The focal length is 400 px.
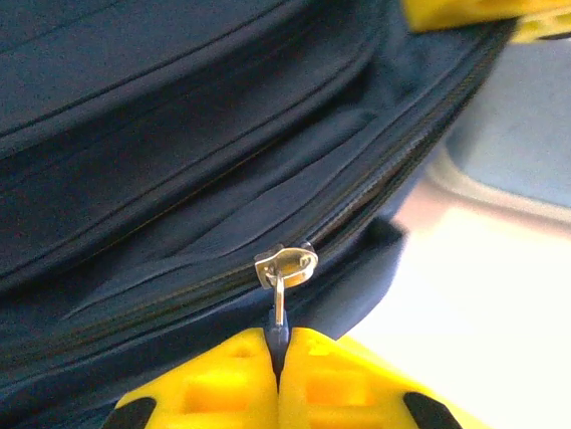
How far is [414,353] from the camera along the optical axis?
0.20 meters

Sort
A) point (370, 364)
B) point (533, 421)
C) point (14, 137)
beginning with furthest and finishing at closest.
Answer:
point (533, 421) > point (14, 137) > point (370, 364)

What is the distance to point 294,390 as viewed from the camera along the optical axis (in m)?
0.07

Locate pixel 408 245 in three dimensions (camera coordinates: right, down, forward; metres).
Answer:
(0.061, 0.015, 0.197)

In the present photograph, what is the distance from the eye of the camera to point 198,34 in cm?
15.3

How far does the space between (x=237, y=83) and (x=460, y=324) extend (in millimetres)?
157

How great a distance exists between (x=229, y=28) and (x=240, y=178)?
0.06m

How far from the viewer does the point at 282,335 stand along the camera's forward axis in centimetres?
8.7

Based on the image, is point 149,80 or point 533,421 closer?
point 149,80

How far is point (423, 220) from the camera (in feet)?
0.65

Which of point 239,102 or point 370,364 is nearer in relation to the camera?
point 370,364

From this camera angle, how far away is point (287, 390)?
6.5 cm

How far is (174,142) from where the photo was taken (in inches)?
6.24

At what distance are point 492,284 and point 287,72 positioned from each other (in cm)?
14.7

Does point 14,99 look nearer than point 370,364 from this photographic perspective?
No

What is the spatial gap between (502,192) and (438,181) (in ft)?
0.09

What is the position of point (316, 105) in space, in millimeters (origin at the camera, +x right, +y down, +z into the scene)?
(13, -45, 163)

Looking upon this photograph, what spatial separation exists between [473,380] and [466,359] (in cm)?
1.1

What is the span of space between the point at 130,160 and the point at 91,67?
3.9 centimetres

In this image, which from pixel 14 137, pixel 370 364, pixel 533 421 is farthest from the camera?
pixel 533 421

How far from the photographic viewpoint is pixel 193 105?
0.16 metres

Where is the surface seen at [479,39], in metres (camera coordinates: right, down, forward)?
(0.054, -0.049, 0.111)

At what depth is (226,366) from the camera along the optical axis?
7.4 cm
